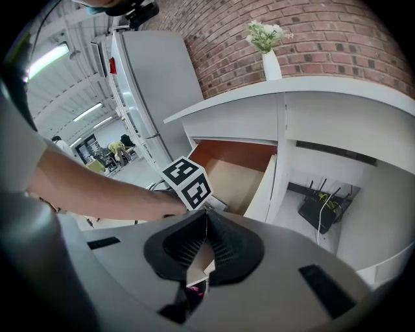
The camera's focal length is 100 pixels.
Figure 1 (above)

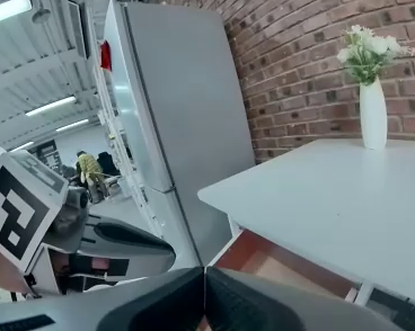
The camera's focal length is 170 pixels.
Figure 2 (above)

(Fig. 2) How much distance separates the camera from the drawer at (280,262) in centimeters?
37
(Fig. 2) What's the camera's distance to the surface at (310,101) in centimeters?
65
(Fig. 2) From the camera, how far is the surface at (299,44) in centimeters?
60
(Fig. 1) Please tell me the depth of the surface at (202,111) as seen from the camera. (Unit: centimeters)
23
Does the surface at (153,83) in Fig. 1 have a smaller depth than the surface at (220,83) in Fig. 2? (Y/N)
Y
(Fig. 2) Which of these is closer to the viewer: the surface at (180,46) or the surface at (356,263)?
surface at (356,263)
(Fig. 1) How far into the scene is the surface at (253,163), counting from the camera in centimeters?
28
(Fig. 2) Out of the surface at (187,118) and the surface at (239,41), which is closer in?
surface at (187,118)
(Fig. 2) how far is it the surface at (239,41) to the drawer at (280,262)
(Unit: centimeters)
104
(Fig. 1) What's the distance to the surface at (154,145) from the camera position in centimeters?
64
